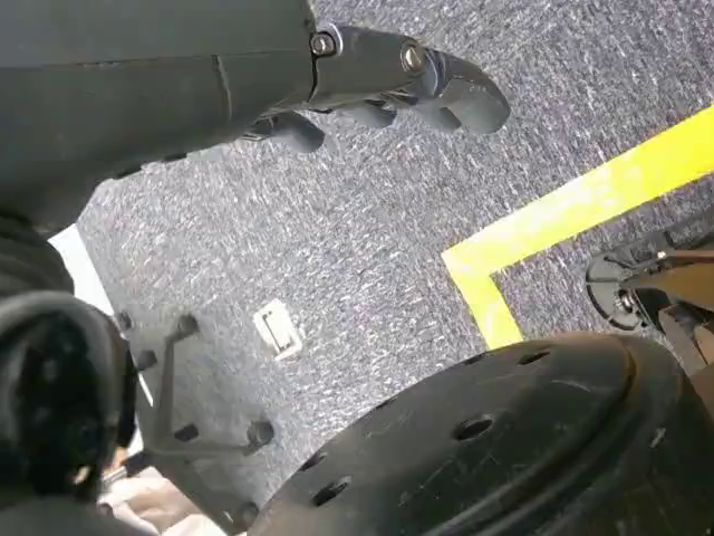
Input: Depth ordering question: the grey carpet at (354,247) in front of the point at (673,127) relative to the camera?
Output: no
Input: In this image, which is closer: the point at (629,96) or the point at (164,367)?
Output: the point at (629,96)
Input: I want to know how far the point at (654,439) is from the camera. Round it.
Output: 2 in
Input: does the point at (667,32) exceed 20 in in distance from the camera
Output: no
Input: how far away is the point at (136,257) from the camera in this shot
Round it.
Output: 27 in
